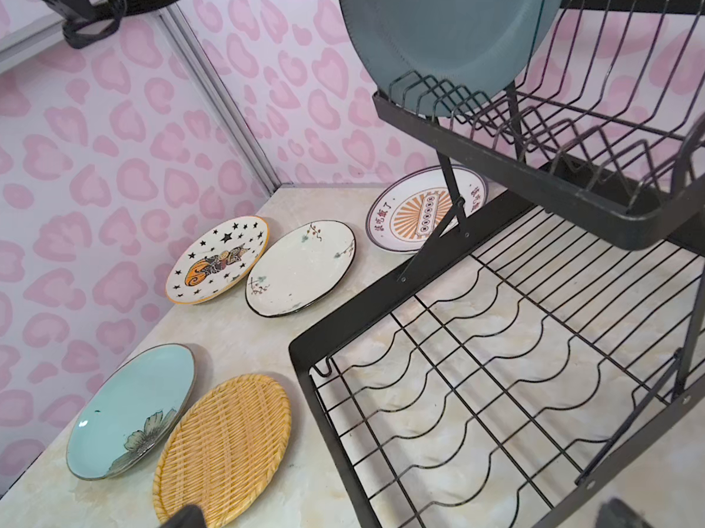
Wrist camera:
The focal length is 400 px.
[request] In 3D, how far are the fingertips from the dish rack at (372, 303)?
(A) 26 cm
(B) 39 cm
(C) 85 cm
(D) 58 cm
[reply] (B)
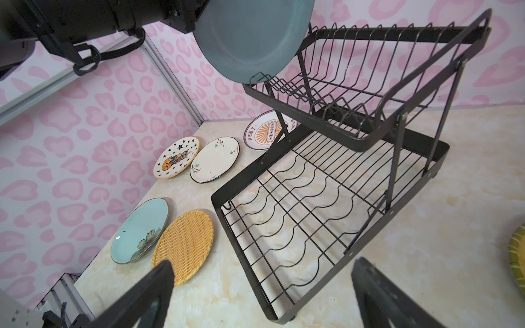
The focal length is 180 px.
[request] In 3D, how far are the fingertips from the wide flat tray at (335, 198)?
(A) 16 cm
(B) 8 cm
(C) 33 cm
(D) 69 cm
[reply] (C)
